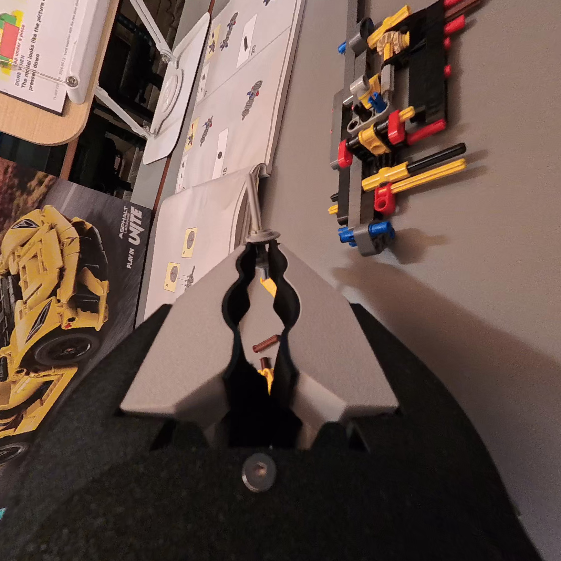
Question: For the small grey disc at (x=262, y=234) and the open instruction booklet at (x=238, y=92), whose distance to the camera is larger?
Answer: I'd go with the open instruction booklet.

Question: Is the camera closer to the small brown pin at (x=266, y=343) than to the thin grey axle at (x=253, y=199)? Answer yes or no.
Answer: No.

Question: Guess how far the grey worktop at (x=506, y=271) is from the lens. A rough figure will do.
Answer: Roughly 11 centimeters.

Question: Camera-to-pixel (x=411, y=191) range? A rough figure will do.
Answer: Maybe 15 centimeters.

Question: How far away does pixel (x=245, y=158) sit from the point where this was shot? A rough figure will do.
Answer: Approximately 26 centimeters.

